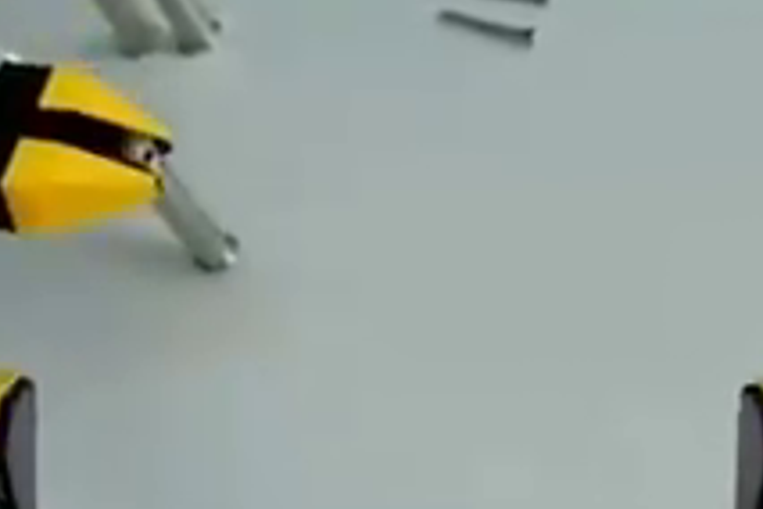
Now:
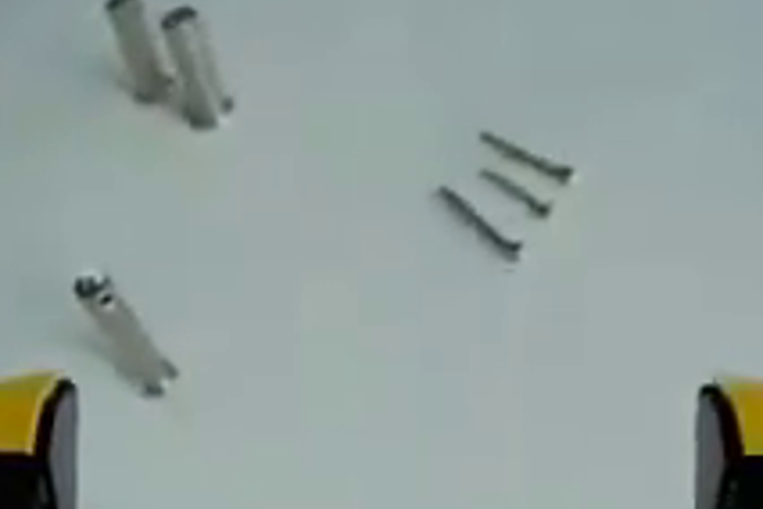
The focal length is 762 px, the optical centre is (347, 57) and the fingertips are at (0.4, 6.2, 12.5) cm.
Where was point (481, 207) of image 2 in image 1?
[483, 14]
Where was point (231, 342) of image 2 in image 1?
[287, 196]
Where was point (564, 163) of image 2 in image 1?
out of view
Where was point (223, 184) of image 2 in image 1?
[236, 80]
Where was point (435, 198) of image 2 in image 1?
[438, 20]
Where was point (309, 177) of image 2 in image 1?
[314, 46]
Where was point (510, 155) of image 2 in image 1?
out of view
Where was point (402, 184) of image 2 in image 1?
[403, 22]
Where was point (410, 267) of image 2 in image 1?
[435, 79]
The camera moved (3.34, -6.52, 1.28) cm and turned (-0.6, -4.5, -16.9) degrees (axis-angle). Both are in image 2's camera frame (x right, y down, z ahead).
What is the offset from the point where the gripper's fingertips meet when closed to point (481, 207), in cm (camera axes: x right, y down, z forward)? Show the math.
Same point in image 1: (483, 14)
Lens distortion: small
With the camera's turn undone = (483, 14) rotated by (0.6, 4.5, 16.9) degrees = (553, 56)
Parallax in y = 56 - 207 = -151 px
Pixels from centre = 56 - 57 = -1 px
Depth = (focal length * move down - pixels from centre * move ahead) / parallax = (762 * (-6.52) - (-1) * 1.28) / (-151) = (-4968.24 - (-1.28)) / (-151) = -4966.96 / (-151) = 32.9 cm
Right of the camera ~ 5.9 cm
Down from the camera ~ 6.6 cm
From the fingertips = (right, down, depth) - fingertips = (5.9, 6.6, 32.9) - (0.4, 6.2, 12.5) = (5.5, 0.4, 20.4) cm
Between the fingers? no
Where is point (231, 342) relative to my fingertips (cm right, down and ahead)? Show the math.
Same point in image 1: (287, 196)
Lens distortion: too large to triangulate
Depth by eye ~ 28.5 cm
Right of the camera ~ -4.6 cm
Down from the camera ~ 11.3 cm
From the fingertips = (right, down, depth) - fingertips = (-4.6, 11.3, 28.5) - (0.4, 6.2, 12.5) = (-5.0, 5.1, 16.0) cm
Between the fingers? no
